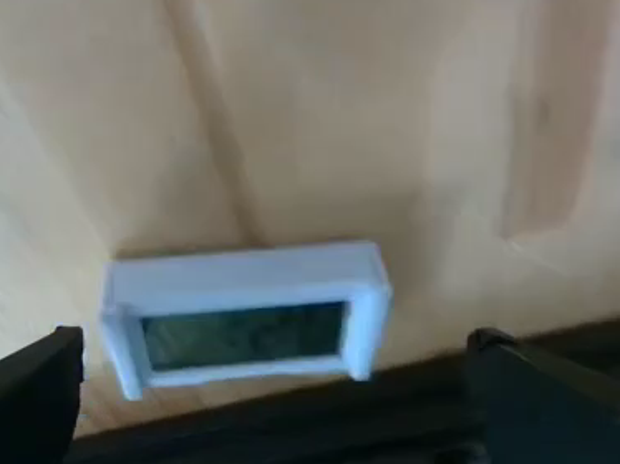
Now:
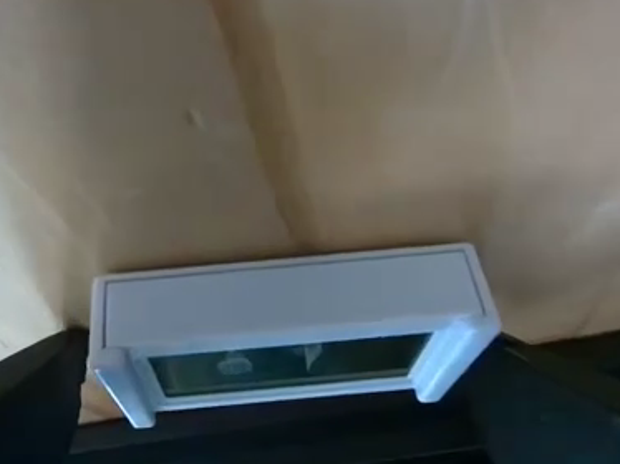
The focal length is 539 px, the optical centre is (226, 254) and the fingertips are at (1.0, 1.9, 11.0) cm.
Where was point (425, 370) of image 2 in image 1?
[349, 341]
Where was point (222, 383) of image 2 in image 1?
[198, 357]
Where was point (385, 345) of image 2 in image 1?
[320, 322]
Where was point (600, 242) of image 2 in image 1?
[473, 246]
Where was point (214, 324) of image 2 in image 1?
[189, 288]
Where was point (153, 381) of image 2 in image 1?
[143, 349]
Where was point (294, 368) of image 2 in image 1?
[252, 345]
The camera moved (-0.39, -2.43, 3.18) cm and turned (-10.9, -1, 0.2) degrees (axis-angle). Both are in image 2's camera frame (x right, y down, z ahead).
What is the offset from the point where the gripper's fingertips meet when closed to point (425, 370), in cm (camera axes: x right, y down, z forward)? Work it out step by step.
Match in image 1: (349, 341)
Lens distortion: small
Without the rotation = (349, 341) rotated by (10.9, 1, -0.2) degrees = (358, 237)
Parallax in y = 237 − 370 = -133 px
Pixels from centre = 237 − 254 = -17 px
Depth = (focal length × move down − pixels from centre × move ahead) / parallax = (539 × (-2.43) − (-17) × 3.18) / (-133) = (-1309.77 − (-54.06)) / (-133) = -1255.71 / (-133) = 9.4 cm
Right of the camera = (x − centre x) × depth / focal length = (425 − 226) × 9.4 / 539 = 3.5 cm
Down from the camera = (y − centre y) × depth / focal length = (370 − 254) × 9.4 / 539 = 2.0 cm
From the fingertips = (right, down, depth) − fingertips = (3.5, 2.0, 9.4) − (1.0, 1.9, 11.0) = (2.5, 0.1, -1.6) cm
If I closed now, would that point be between the fingertips? maybe
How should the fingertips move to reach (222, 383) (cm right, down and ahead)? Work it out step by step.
Match in image 1: (198, 357)
Lens distortion: small
Without the rotation = (198, 357) rotated by (10.9, 1, -0.2) degrees = (208, 253)
Parallax in y = 253 − 383 = -130 px
Pixels from centre = 253 − 254 = -1 px
Depth = (focal length × move down − pixels from centre × move ahead) / parallax = (539 × (-2.43) − (-1) × 3.18) / (-130) = (-1309.77 − (-3.18)) / (-130) = -1306.59 / (-130) = 10.1 cm
Right of the camera = (x − centre x) × depth / focal length = (222 − 226) × 10.1 / 539 = -0.1 cm
Down from the camera = (y − centre y) × depth / focal length = (383 − 254) × 10.1 / 539 = 2.4 cm
From the fingertips = (right, down, depth) − fingertips = (-0.1, 2.4, 10.1) − (1.0, 1.9, 11.0) = (-1.1, 0.5, -0.9) cm
If I closed now, would that point be between the fingertips? yes
